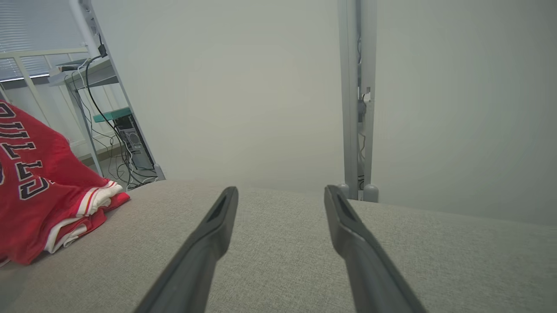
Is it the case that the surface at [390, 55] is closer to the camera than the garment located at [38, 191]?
No
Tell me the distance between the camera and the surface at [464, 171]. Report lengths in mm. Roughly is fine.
Approx. 469 mm
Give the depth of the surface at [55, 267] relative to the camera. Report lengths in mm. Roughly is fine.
Approx. 295 mm
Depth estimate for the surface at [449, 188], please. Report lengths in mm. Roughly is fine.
Approx. 501 mm
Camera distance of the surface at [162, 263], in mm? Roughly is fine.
Approx. 264 mm
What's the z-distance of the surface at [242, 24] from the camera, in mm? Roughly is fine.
Approx. 556 mm
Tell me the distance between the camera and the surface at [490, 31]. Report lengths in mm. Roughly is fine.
Approx. 350 mm
